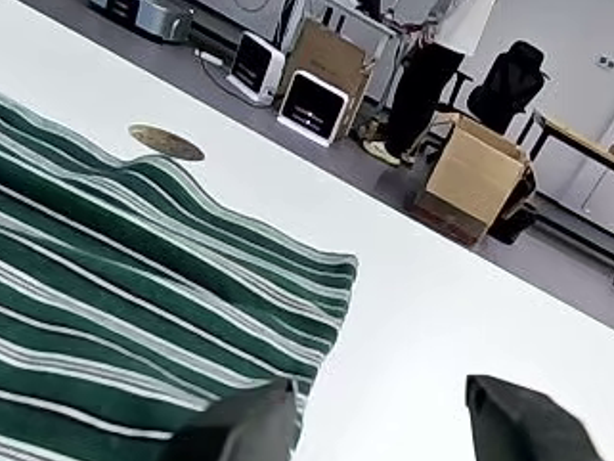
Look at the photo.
Please compare the spot at pixel (44, 360) and the spot at pixel (496, 385) and say which is nearer to the camera.
Answer: the spot at pixel (496, 385)
What's the distance to the spot at pixel (251, 368) from the camera position?
Answer: 25 cm
Can you tell if the spot at pixel (232, 291) is closer to the camera than the spot at pixel (230, 387)? Write 1 for yes and 0 for no.
Answer: 0
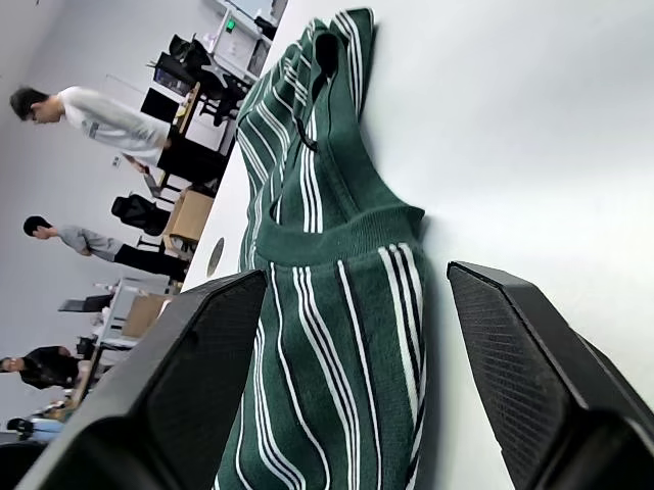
Please compare the spot at pixel (154, 470) and the spot at pixel (328, 151) and say which is nearer to the camera.
Answer: the spot at pixel (154, 470)
What's the distance to the spot at pixel (367, 388) from the camera position?
Answer: 13 cm
Can you tell if the spot at pixel (513, 294) is closer to the camera than the spot at pixel (277, 394)? Write 1 for yes and 0 for no.
Answer: 1
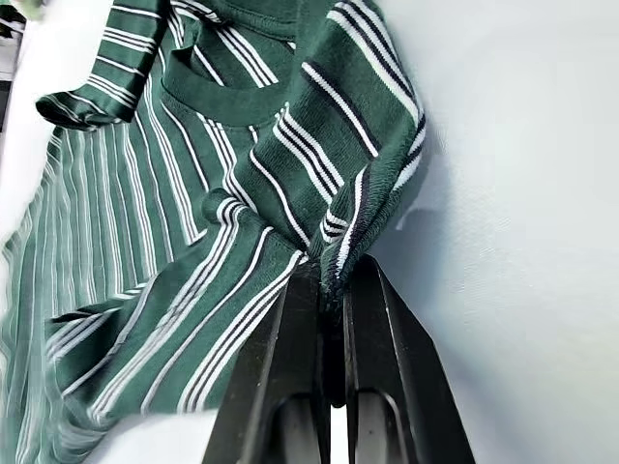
Please compare the spot at pixel (368, 233) and the spot at pixel (318, 226) and say which is nearer to the camera.
Answer: the spot at pixel (368, 233)
What's the distance to the spot at pixel (103, 83) from the camera position?
Answer: 25 cm
Can you tell if the spot at pixel (103, 104) is closer to the camera than the spot at pixel (358, 223)? Write 1 for yes and 0 for no.
Answer: 0
